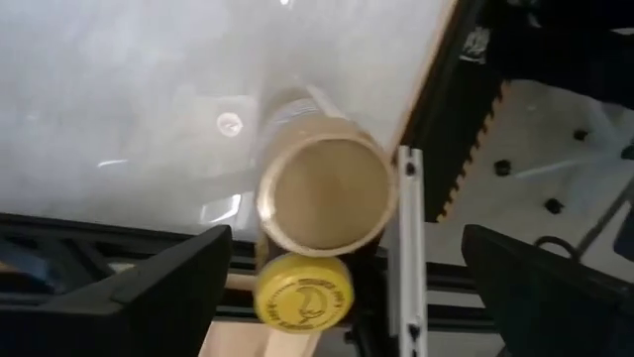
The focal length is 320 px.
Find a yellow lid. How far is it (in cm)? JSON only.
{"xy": [304, 292], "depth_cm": 15.2}
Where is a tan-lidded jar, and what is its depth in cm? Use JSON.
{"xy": [322, 193], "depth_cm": 12.9}
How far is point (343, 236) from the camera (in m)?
0.140
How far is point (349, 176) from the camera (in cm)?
12.8
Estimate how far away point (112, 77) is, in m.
0.194
